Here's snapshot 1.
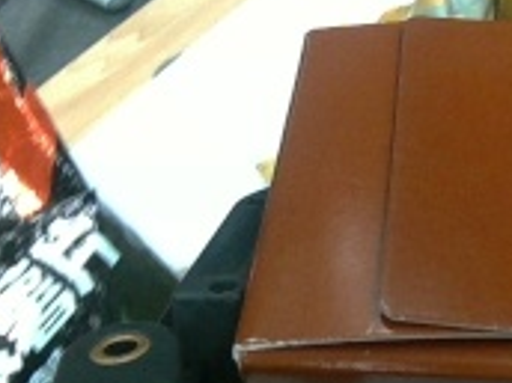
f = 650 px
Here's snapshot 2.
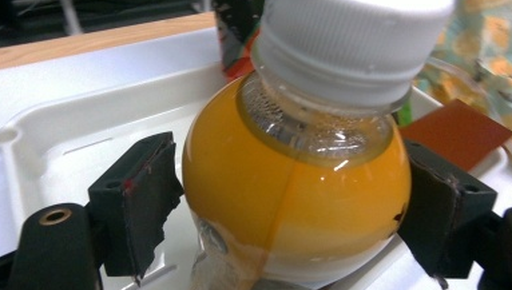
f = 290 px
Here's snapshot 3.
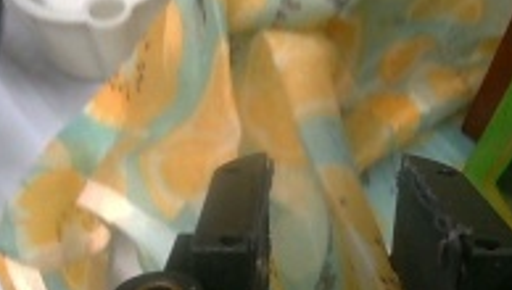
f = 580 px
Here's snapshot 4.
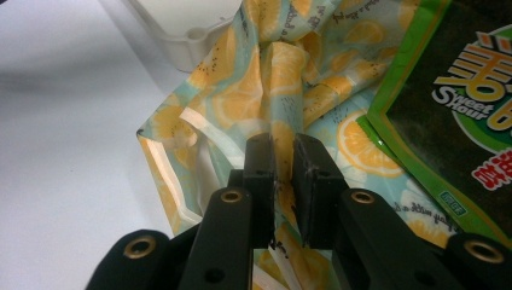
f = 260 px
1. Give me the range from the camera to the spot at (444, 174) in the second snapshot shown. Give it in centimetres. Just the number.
8.0
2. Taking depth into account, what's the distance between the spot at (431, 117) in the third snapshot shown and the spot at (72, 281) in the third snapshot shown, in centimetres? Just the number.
13.0
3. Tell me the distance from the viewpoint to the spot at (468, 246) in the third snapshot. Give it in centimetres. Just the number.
7.2
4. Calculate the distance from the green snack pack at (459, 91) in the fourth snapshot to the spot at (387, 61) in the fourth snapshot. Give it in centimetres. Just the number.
8.7
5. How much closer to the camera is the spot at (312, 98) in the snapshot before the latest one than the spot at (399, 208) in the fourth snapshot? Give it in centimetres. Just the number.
3.3
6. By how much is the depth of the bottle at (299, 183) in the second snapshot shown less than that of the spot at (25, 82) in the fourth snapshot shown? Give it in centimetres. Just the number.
16.7
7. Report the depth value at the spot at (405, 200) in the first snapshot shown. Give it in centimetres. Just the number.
7.6
